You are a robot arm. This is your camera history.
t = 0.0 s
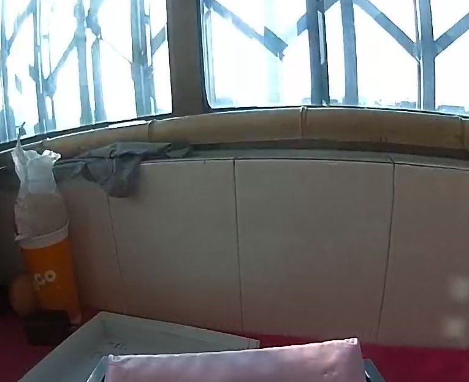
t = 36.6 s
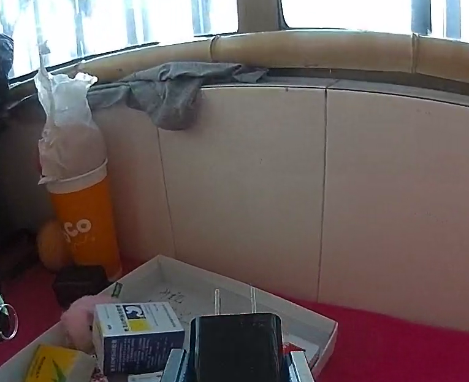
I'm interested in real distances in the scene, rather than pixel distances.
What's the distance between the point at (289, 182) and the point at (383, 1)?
Approximately 29.7 cm
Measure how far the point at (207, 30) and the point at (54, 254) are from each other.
Approximately 41.2 cm
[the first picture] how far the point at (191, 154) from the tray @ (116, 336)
Approximately 28.7 cm
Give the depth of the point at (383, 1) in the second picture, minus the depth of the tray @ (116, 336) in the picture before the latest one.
-6.7 cm
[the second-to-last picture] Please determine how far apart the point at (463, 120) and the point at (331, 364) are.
Approximately 46.1 cm
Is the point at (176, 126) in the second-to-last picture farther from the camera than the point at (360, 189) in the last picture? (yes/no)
Yes
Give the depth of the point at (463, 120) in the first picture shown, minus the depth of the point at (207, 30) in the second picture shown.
-14.2 cm
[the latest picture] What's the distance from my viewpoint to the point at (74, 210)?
Approximately 43.0 cm
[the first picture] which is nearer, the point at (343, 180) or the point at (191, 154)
The point at (343, 180)
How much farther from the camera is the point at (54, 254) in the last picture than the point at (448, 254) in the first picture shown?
6.9 cm
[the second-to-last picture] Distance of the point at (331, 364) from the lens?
Approximately 9.0 cm
